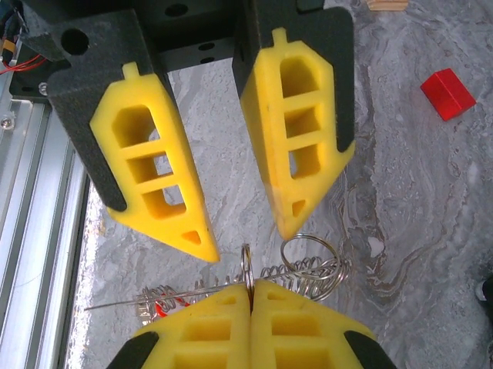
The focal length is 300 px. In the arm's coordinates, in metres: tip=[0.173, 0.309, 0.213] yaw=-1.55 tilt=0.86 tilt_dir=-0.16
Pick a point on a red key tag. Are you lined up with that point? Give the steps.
Red key tag: pixel (158, 307)
Spot straight below the gripper: (207, 309)
Error right in the picture: about -0.043 m
Error up in the picture: about 0.002 m
Picture right, in the arm's axes = (cos(yaw), sin(yaw)) = (cos(-1.55), sin(-1.55)) = (0.021, -1.000)
Picture up, in the arm's axes = (-sin(yaw), cos(yaw)) = (1.000, 0.021)
Move = error right * picture right + error up * picture up = -0.043 * (0.021, -1.000) + 0.002 * (1.000, 0.021) = (0.001, 0.043) m
Target = tip + move = (0.173, 0.309) + (0.001, 0.043) = (0.174, 0.352) m
Distance to move = sqrt(0.001^2 + 0.043^2) = 0.043 m
Lined up (within 0.02 m)? 0.043 >= 0.02, so no
